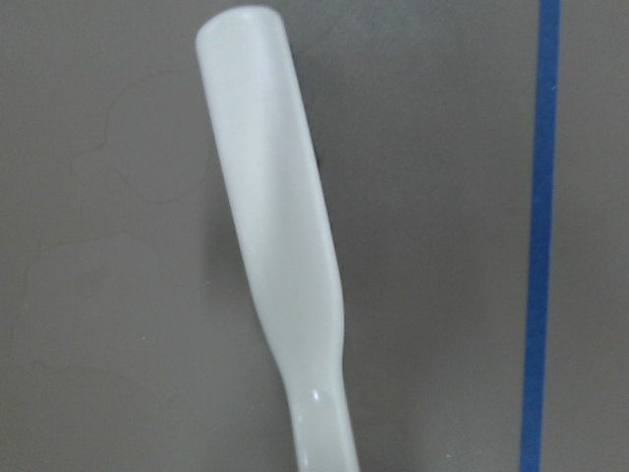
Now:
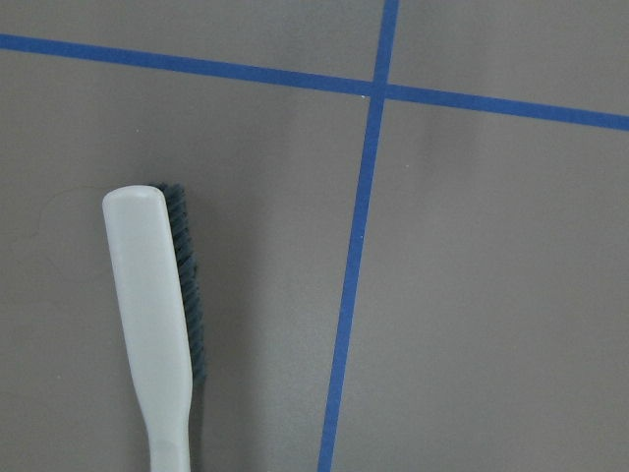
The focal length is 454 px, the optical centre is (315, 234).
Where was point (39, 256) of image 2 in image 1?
[110, 173]
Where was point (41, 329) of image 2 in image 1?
[118, 273]
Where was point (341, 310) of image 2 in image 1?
[534, 199]
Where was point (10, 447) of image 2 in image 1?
[86, 443]
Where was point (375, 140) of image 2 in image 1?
out of view
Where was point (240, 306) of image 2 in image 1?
[385, 210]
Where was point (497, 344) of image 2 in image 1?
out of view
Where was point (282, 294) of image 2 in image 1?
[444, 186]
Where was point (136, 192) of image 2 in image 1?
[240, 14]
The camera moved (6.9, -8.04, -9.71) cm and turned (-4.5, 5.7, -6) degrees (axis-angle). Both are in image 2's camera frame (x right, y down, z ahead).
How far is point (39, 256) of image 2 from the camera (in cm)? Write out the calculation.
Same point in image 1: (110, 173)
Lens distortion: small
With the camera's turn undone = (110, 173) rotated by (4.5, -5.7, 6) degrees = (59, 107)
Shift in y = 107 - 256 = -149 px
Pixels from centre = 107 - 234 = -127 px
Depth = (focal length * move down - pixels from centre * move ahead) / shift = (454 * (-8.04) - (-127) * (-9.71)) / (-149) = (-3650.16 - 1233.17) / (-149) = -4883.33 / (-149) = 32.8 cm
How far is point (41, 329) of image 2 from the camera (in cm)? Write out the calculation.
Same point in image 1: (118, 273)
Lens distortion: small
With the camera's turn undone = (118, 273) rotated by (4.5, -5.7, 6) degrees = (61, 214)
Shift in y = 214 - 329 = -115 px
Pixels from centre = 214 - 234 = -20 px
Depth = (focal length * move down - pixels from centre * move ahead) / shift = (454 * (-8.04) - (-20) * (-9.71)) / (-115) = (-3650.16 - 194.2) / (-115) = -3844.36 / (-115) = 33.4 cm
